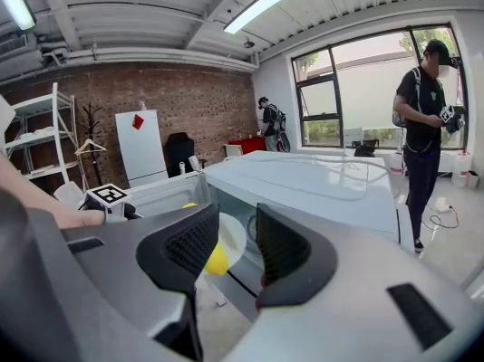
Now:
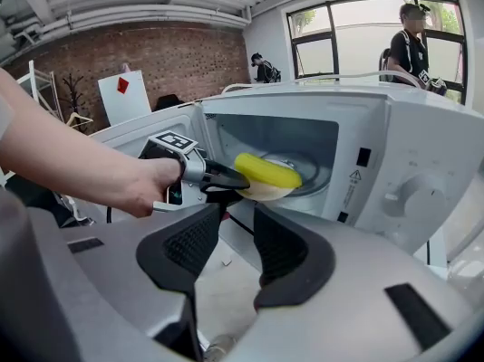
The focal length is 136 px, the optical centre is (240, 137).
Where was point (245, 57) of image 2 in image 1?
[252, 99]
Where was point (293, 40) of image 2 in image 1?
[297, 83]
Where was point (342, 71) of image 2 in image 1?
[344, 112]
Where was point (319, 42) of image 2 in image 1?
[322, 84]
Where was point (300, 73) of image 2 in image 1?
[304, 115]
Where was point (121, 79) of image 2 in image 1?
[137, 116]
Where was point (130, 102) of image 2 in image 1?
[143, 138]
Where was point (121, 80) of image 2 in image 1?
[136, 117]
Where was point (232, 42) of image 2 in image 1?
[241, 85]
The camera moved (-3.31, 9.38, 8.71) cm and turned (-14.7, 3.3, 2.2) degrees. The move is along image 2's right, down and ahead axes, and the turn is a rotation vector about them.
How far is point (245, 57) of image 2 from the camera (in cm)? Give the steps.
In image 1: (252, 99)
Lens distortion: too large to triangulate
Depth by eye ≈ 315.3 cm
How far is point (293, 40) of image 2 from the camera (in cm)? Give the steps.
In image 1: (297, 83)
Lens distortion: too large to triangulate
Depth by eye ≈ 250.8 cm
